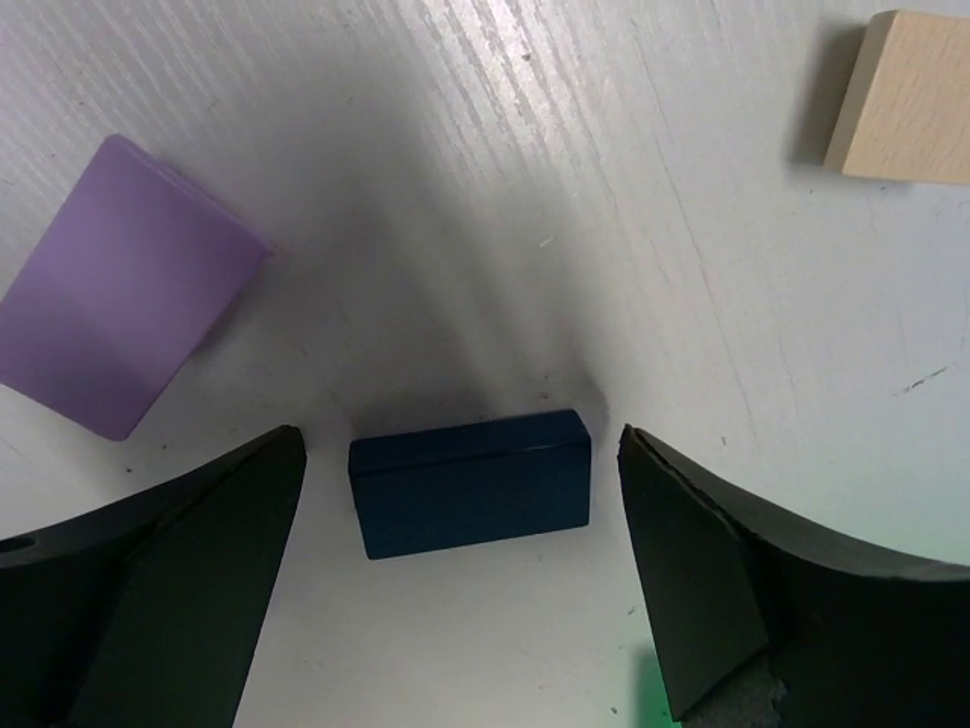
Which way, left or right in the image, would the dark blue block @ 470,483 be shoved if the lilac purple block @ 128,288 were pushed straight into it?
Right
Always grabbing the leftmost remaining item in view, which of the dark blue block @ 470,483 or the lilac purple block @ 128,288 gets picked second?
The dark blue block
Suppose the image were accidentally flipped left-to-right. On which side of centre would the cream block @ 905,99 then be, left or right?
Left
